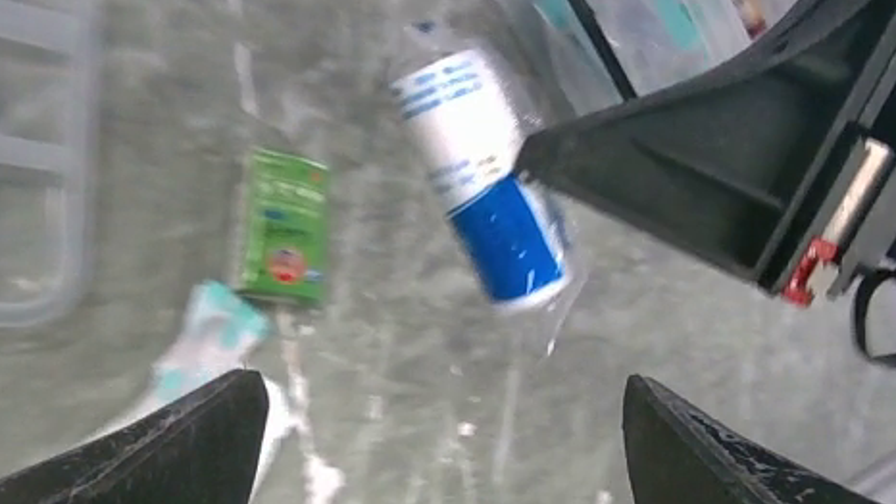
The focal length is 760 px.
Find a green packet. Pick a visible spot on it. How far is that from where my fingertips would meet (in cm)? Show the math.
Where the fingertips would meet: pixel (477, 396), depth ≈ 14.9 cm
Green packet: pixel (283, 224), depth ≈ 29.6 cm
Forward = object depth - fingertip depth = 29.6 - 14.9 = 14.7 cm
Right of the fingertips ≈ -7.5 cm
Down from the fingertips ≈ -4.9 cm
Total distance = √(forward² + right² + down²) = √(14.7² + (-7.5)² + (-4.9)²) = 17.2 cm
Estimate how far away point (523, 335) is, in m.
0.40
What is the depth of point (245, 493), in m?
0.14
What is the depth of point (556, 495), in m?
0.40
